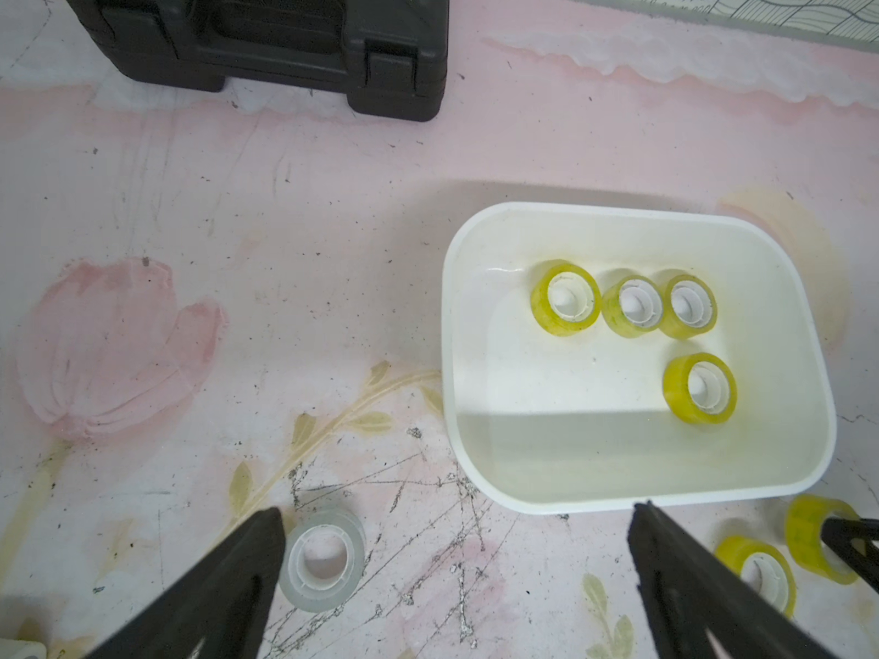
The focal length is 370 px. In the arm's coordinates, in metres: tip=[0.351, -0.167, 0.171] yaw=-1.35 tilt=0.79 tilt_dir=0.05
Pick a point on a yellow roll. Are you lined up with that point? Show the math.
Yellow roll: at (699, 383)
Going straight down, the gripper lands at: (418, 481)
Offset right in the image: about 0.215 m
Offset up in the image: about 0.062 m
Image right, in the arm's axes = (cos(yaw), sin(yaw)) = (cos(-1.35), sin(-1.35)) = (0.219, -0.976)
Image up, in the arm's axes = (-sin(yaw), cos(yaw)) = (0.976, 0.219)
Move = offset right * image right + offset up * image up = 0.215 * (0.219, -0.976) + 0.062 * (0.976, 0.219) = (0.108, -0.196) m
Target = tip + move = (0.351, -0.167) + (0.108, -0.196) = (0.459, -0.363) m
Length of the move = sqrt(0.108^2 + (-0.196)^2) = 0.224 m
Lined up (within 0.02 m)? 0.224 >= 0.02, so no
